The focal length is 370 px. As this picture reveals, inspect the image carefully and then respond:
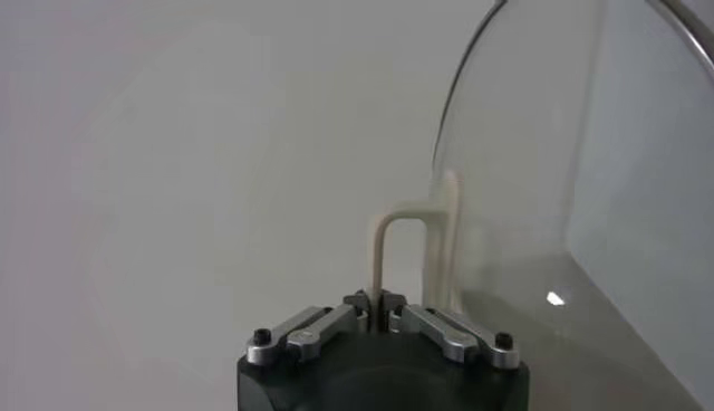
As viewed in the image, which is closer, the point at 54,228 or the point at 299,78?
the point at 299,78

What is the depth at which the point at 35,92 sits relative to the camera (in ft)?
1.786

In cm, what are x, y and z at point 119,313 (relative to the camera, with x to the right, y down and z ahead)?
(-39.3, 17.4, 59.7)

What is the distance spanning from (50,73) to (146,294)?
362 mm

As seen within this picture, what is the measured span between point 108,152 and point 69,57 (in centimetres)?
14.0

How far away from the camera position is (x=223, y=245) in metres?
0.573

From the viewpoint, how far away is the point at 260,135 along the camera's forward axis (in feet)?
1.776

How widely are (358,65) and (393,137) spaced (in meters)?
0.112

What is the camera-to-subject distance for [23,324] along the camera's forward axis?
0.603 meters

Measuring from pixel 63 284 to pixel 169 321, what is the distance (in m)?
0.180

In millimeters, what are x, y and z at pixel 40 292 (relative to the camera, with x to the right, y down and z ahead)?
(-519, 138, 592)

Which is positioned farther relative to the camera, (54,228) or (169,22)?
(54,228)

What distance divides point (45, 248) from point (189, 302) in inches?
9.57

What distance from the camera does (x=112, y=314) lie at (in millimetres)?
601

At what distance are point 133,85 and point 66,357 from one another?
1.539 ft

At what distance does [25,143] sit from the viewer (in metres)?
0.564

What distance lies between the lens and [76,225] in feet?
1.909

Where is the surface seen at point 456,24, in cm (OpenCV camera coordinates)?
(13.0, -24.1, 48.2)

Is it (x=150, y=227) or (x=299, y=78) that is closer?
(x=299, y=78)

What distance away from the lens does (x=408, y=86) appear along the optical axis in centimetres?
51.8

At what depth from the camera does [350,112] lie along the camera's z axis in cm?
53.3
